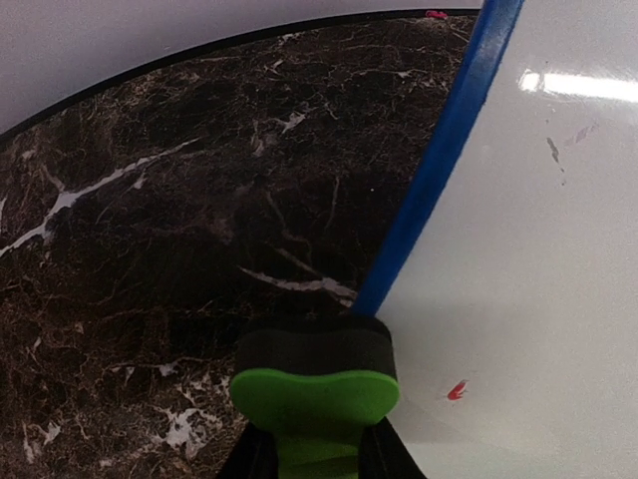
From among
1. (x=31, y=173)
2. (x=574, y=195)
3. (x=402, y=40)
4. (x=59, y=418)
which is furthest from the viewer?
(x=402, y=40)

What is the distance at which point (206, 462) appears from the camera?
149mm

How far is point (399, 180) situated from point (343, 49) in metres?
0.118

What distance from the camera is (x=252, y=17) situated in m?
0.246

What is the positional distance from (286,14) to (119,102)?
0.159 metres

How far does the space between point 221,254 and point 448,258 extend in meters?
0.132

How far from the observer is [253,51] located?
229mm

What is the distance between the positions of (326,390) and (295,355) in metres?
0.010

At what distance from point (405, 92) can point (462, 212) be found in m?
0.186

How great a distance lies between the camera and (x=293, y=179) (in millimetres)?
199

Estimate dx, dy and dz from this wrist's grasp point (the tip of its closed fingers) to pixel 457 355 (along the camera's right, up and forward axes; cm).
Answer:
(4.3, 1.8, 0.3)

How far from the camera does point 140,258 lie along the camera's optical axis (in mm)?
179

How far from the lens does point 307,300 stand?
17.8cm

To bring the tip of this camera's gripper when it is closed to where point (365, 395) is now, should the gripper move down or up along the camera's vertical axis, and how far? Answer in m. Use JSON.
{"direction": "up", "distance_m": 0.019}

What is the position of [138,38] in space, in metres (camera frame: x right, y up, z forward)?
(-0.139, 0.162, 0.218)

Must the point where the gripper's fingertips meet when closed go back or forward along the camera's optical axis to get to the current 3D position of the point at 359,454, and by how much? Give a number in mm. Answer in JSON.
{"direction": "back", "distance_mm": 21}

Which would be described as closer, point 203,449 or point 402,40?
point 203,449

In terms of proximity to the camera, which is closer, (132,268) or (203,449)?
(203,449)

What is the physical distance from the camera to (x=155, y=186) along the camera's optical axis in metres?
0.193

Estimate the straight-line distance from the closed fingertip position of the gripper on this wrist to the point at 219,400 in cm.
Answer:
8.9

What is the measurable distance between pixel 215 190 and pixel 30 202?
5.64 inches

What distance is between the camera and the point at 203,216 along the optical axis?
0.189 meters

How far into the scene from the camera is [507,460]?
4.34 inches

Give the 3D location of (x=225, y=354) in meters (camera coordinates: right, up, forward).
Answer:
(-0.044, -0.059, 0.167)

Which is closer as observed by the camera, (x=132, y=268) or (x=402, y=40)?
(x=132, y=268)

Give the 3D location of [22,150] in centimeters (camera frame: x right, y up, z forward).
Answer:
(-22.7, 7.1, 19.7)

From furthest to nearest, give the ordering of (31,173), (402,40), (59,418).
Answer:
(402,40) → (31,173) → (59,418)
